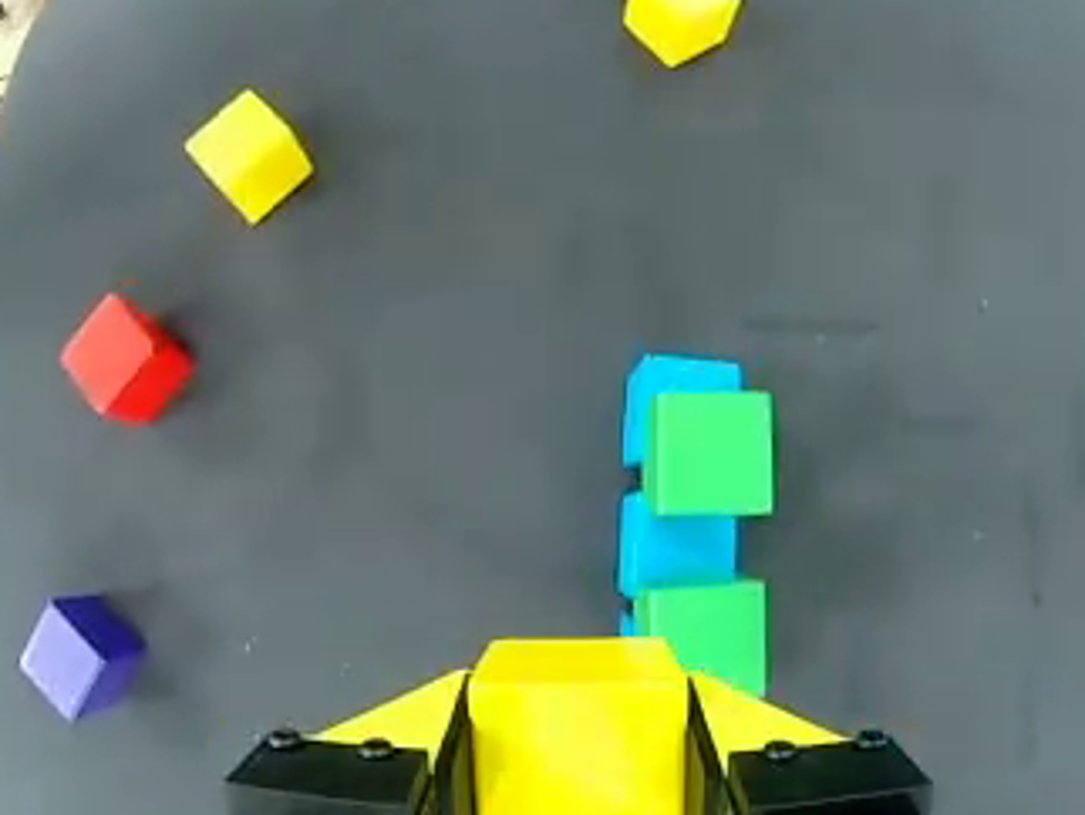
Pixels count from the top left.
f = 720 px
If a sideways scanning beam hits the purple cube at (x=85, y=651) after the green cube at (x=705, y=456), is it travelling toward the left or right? Left
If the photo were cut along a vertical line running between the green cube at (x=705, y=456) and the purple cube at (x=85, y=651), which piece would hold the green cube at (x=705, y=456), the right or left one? Right
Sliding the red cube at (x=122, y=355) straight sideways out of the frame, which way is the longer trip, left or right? Right
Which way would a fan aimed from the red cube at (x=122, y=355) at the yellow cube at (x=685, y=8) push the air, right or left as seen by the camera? Right
